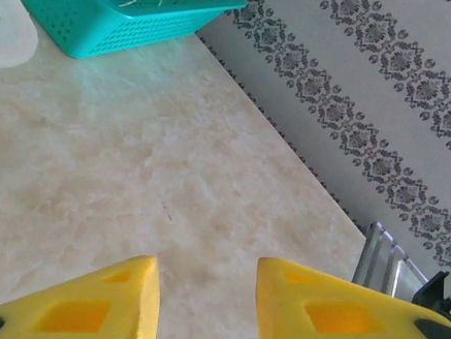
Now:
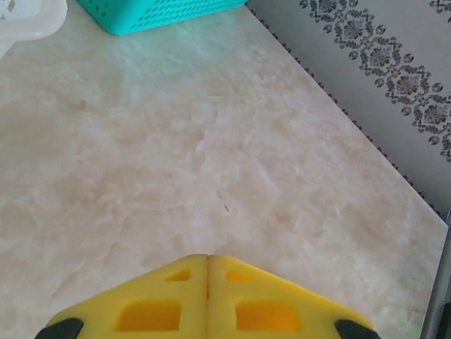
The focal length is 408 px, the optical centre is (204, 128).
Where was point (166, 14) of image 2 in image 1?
[122, 41]
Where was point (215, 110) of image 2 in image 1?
[163, 129]
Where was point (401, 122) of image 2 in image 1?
[330, 145]
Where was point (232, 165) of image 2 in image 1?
[177, 180]
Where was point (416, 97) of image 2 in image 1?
[342, 124]
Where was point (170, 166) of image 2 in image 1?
[121, 179]
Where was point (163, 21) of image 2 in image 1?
[119, 46]
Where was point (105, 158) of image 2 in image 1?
[62, 170]
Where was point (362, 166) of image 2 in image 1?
[293, 184]
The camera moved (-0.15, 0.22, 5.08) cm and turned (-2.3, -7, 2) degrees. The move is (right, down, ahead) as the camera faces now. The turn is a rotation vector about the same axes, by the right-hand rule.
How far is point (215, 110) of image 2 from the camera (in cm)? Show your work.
In image 1: (163, 129)
Lens distortion: small
Without the rotation = (163, 129) rotated by (2.3, 7, -2) degrees = (213, 113)
Parallax in y = 113 − 110 = 3 px, too small to triangulate
Depth ≈ 44.0 cm
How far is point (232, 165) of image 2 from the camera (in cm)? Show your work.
In image 1: (177, 180)
Lens distortion: small
Without the rotation = (177, 180) rotated by (2.3, 7, -2) degrees = (228, 163)
Parallax in x = 228 − 232 = -4 px, too small to triangulate
Depth ≈ 39.9 cm
